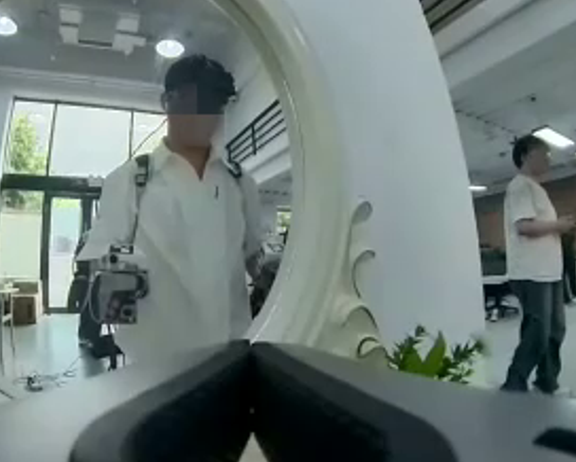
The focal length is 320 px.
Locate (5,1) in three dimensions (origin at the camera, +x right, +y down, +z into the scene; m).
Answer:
(-0.345, -0.276, 0.238)

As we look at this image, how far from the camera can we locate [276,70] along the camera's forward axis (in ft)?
1.306

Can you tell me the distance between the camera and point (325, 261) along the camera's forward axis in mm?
371

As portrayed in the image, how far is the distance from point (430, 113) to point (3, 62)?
28.96 inches

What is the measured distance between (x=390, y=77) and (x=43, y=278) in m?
0.636

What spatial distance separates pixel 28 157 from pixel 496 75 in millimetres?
3291

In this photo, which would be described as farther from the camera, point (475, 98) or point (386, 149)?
point (475, 98)

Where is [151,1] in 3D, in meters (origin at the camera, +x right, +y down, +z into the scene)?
(-0.182, -0.313, 0.341)

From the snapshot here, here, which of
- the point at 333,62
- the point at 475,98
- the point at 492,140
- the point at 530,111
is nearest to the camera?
the point at 333,62

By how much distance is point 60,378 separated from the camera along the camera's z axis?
259mm

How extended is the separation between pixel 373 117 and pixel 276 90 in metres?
0.197

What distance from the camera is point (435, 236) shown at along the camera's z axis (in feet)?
1.872

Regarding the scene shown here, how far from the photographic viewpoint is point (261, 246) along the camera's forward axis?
0.377m

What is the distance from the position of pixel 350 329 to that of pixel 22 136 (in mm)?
440

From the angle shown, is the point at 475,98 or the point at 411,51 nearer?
the point at 411,51

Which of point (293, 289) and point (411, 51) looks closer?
point (293, 289)

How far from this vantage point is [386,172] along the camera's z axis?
1.696ft

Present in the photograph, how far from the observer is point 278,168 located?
39.9cm

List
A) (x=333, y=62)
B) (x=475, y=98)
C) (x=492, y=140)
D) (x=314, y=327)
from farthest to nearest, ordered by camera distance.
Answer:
(x=492, y=140) > (x=475, y=98) > (x=333, y=62) > (x=314, y=327)

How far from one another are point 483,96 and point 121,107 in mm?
3776

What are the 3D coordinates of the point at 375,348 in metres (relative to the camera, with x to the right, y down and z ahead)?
(0.113, 0.152, 0.406)

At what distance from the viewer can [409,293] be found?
516 millimetres

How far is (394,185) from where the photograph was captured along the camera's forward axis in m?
0.525
